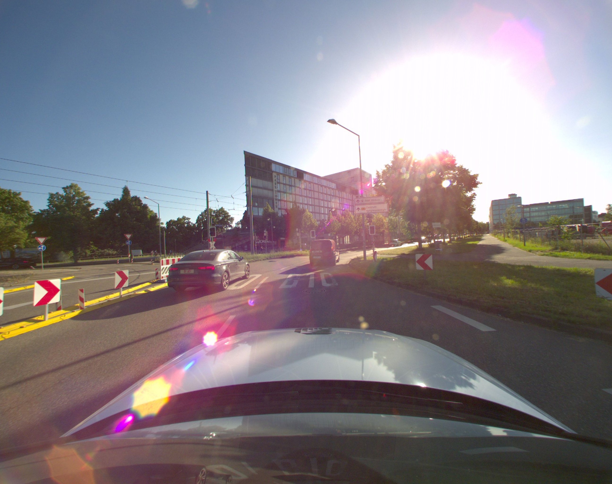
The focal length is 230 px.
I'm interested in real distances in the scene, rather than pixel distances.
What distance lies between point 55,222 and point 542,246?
61936mm

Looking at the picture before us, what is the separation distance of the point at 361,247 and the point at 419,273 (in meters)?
32.2

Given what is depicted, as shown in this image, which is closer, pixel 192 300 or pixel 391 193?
pixel 192 300

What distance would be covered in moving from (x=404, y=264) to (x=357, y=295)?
7.52m

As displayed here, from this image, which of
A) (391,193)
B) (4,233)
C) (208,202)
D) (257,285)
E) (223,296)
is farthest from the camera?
(4,233)

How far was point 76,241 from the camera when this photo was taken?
36.0m

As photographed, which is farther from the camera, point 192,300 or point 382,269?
point 382,269

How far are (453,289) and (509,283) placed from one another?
82.9 inches

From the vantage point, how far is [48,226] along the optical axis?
1354 inches

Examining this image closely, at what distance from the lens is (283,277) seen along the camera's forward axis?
1050 cm

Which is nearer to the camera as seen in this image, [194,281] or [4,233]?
[194,281]

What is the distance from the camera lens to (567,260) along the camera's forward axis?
11.9 metres

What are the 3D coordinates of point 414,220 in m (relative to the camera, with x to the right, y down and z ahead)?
(12.13, -2.27, 26.68)

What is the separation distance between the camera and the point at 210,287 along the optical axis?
6.98 meters

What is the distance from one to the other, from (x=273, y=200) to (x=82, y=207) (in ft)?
151

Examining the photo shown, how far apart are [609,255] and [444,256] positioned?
8.17m

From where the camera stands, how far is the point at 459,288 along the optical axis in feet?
20.4

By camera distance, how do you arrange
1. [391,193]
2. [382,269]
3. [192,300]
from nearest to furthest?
1. [192,300]
2. [382,269]
3. [391,193]

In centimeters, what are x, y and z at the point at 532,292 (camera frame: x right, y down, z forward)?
(532, 122, 549)

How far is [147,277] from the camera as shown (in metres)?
11.9

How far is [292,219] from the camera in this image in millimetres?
61642

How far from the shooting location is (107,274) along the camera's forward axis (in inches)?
549

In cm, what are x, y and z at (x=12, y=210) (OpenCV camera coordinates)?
(-6408, -644, 4928)
